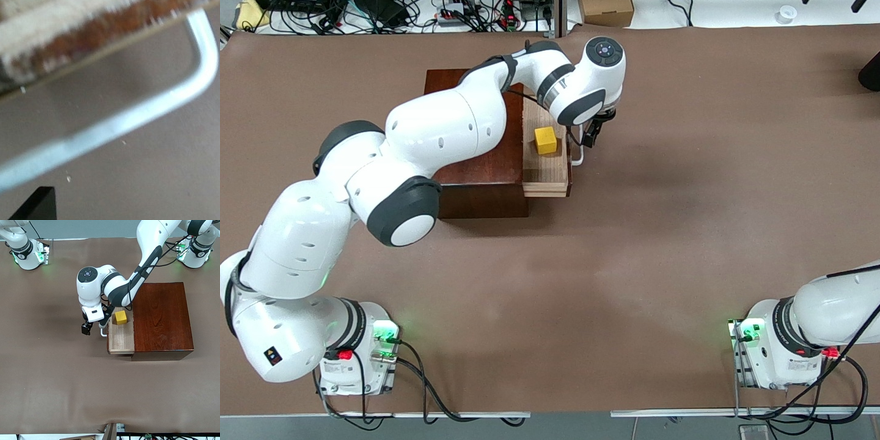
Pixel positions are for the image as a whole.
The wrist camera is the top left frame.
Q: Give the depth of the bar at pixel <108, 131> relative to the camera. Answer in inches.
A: 5.3 in
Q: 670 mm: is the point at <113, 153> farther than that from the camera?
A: No
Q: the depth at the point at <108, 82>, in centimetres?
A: 26.9 cm
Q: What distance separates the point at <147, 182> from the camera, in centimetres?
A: 28.5 cm
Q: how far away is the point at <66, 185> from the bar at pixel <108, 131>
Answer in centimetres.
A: 16.4 cm
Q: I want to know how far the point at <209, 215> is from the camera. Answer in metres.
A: 0.291 m
